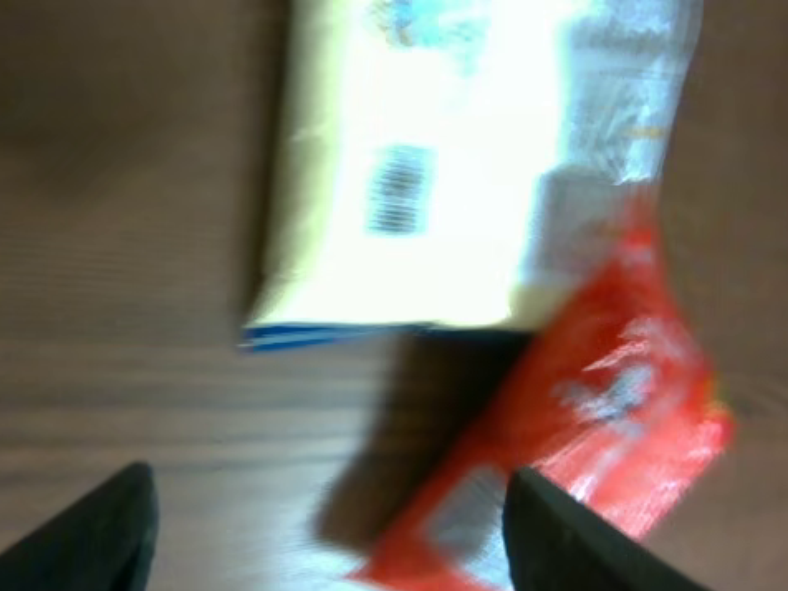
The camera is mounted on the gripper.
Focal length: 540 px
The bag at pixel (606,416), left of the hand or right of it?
right
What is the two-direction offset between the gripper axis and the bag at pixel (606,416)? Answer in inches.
right: 3.4 in / down: 1.3 in
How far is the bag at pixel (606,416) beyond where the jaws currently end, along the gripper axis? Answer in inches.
2.6 in
